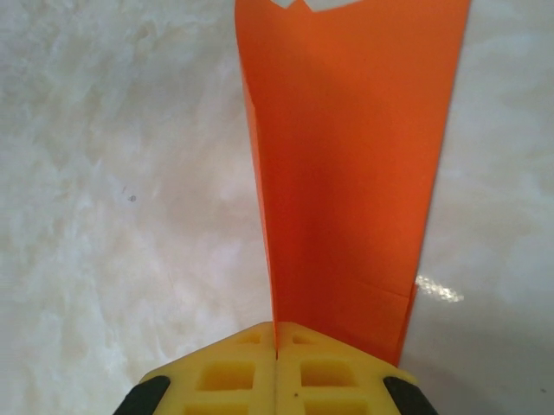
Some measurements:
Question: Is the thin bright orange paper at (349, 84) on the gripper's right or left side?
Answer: right

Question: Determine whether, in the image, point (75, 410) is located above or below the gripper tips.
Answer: below

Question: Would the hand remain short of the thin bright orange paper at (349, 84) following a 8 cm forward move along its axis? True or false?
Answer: false

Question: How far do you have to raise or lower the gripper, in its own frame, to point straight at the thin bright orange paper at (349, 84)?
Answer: 6.1 cm up

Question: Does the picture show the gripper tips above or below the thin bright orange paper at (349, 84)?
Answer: below

